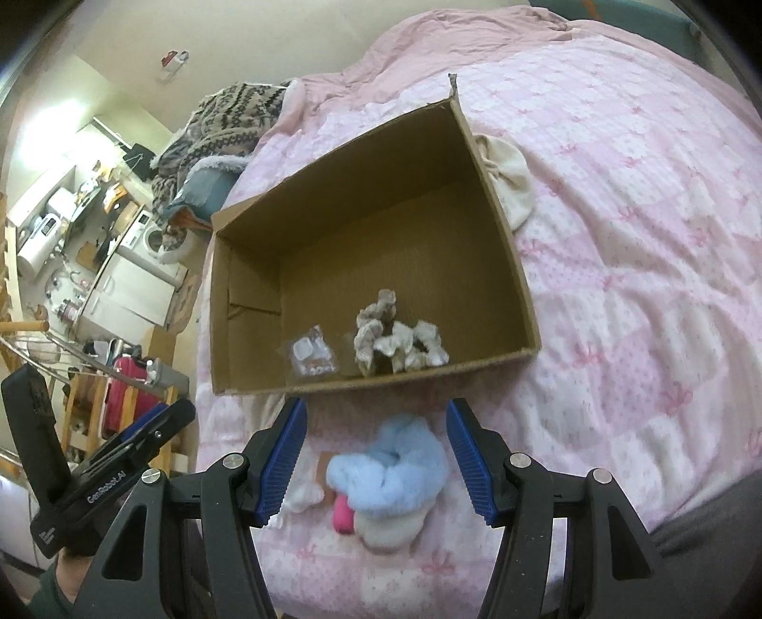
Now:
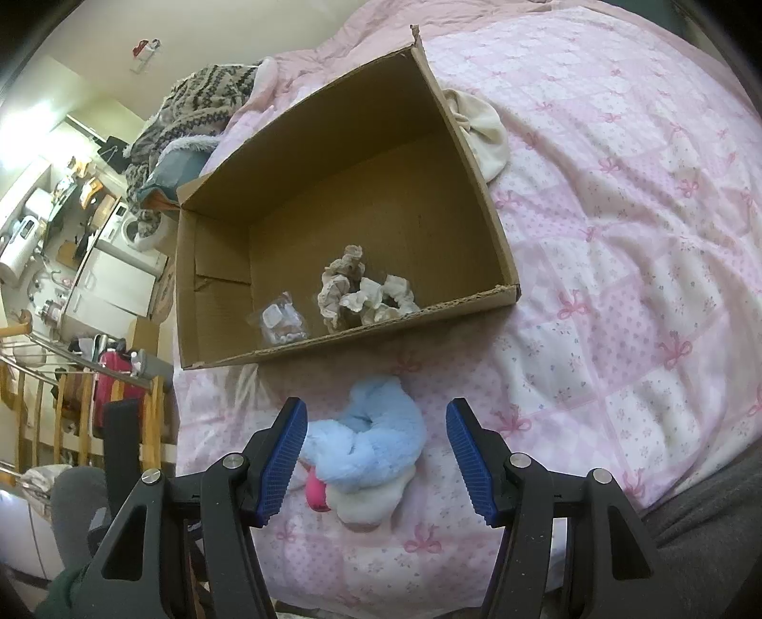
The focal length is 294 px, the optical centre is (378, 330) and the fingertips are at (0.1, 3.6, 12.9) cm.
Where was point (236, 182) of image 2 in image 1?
[272, 215]
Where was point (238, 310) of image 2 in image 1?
[269, 340]
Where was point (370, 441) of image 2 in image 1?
[399, 475]
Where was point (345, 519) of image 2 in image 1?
[370, 544]
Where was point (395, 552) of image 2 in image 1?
[412, 573]
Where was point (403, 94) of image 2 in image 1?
[439, 144]
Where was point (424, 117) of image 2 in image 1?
[457, 166]
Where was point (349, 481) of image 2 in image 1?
[379, 511]
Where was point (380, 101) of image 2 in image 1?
[417, 149]
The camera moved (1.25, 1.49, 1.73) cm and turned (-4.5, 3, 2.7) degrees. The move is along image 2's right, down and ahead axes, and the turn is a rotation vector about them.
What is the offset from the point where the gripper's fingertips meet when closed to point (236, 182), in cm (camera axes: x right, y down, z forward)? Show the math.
Match in image 1: (272, 215)
Lens distortion: too large to triangulate
Depth ~ 24.6 cm
Right of the camera ~ -14.5 cm
Down from the camera ~ -15.1 cm
Offset = (right, down, depth) - fingertips = (-14.5, -15.1, 24.6) - (0.1, 3.6, 12.9) = (-14.6, -18.7, 11.7) cm
Would closing now pinch that exact spot? no
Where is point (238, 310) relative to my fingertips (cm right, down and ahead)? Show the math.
Match in image 1: (269, 340)
Lens distortion: too large to triangulate
Depth ~ 31.3 cm
Right of the camera ~ -16.2 cm
Down from the camera ~ -2.3 cm
Offset = (right, down, depth) - fingertips = (-16.2, -2.3, 31.3) - (0.1, 3.6, 12.9) = (-16.3, -5.9, 18.4) cm
Would closing now pinch that exact spot? no
